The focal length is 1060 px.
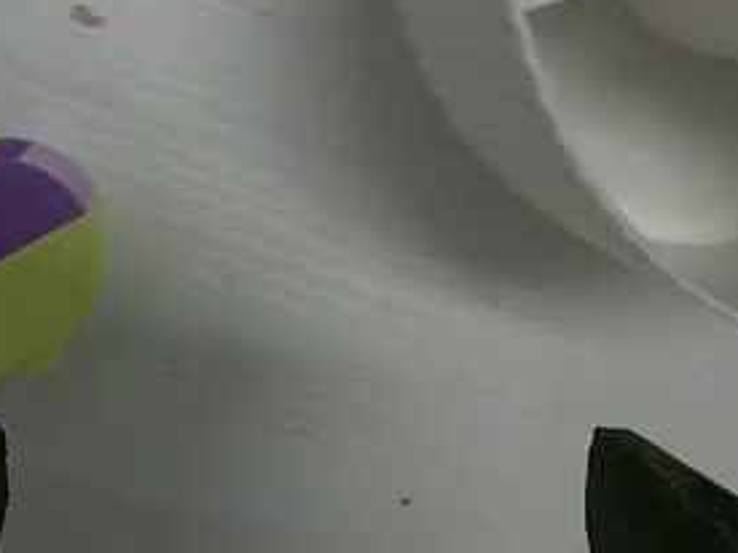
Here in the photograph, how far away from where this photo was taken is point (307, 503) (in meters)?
0.253

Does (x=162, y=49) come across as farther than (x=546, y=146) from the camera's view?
Yes

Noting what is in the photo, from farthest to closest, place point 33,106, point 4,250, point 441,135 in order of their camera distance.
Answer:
point 441,135 → point 33,106 → point 4,250

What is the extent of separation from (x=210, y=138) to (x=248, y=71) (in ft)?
0.053

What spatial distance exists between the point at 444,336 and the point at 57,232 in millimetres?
97

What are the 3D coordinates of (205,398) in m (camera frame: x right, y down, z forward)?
(-0.038, 0.028, 0.241)

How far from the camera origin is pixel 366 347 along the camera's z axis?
24.6 cm

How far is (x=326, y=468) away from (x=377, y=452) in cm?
1.3

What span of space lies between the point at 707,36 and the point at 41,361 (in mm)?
142

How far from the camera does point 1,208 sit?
0.190m

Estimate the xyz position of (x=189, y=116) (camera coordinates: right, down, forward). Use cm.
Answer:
(-3.8, -3.4, 22.5)

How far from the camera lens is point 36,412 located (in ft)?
0.764

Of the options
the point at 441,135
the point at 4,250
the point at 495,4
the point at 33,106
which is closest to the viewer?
the point at 495,4

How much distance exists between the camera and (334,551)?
0.845 ft

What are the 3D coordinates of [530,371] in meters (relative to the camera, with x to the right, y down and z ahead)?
(0.039, 0.023, 0.257)

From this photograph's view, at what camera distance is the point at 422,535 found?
262 millimetres

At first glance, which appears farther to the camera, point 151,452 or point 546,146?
point 151,452

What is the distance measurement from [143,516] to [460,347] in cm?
8.5

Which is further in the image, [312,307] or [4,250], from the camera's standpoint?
[312,307]

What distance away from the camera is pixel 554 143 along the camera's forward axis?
150 mm

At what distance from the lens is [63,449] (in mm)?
237

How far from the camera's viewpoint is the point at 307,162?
9.17 inches

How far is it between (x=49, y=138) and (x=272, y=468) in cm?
9.1
